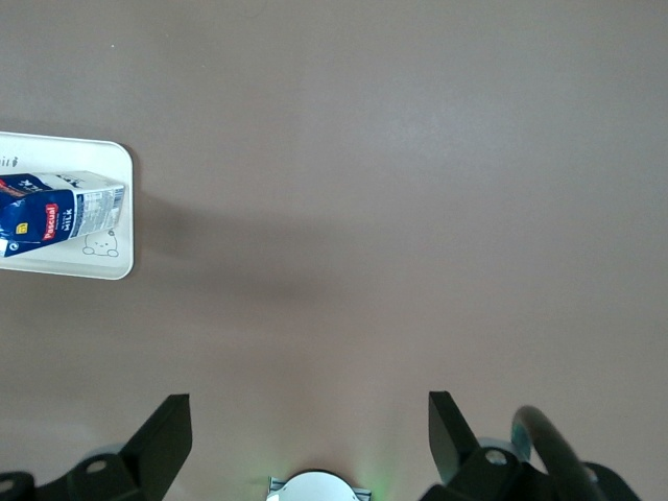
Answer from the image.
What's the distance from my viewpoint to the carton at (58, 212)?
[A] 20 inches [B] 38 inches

A

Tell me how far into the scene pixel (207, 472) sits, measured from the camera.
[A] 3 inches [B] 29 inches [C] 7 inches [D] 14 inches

B

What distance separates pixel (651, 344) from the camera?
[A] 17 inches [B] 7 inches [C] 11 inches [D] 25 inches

D

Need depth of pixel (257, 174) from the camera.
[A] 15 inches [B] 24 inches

B

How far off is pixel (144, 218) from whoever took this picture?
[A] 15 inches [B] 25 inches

B

